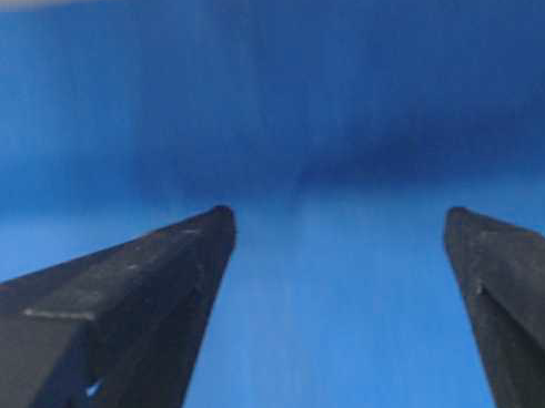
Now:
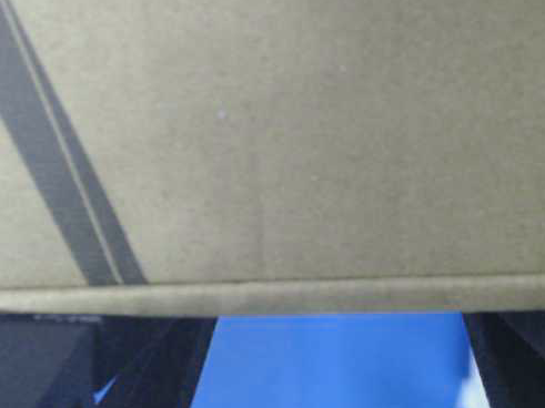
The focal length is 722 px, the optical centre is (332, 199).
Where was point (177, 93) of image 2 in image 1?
out of view
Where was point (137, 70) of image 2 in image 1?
out of view
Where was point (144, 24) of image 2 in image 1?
out of view
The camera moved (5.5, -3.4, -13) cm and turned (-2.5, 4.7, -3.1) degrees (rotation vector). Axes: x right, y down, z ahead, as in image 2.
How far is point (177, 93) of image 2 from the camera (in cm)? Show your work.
In image 1: out of view, so can't triangulate
Depth ≈ 8.7 cm
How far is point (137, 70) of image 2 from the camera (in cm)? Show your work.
In image 1: out of view, so can't triangulate
Depth ≈ 8.5 cm
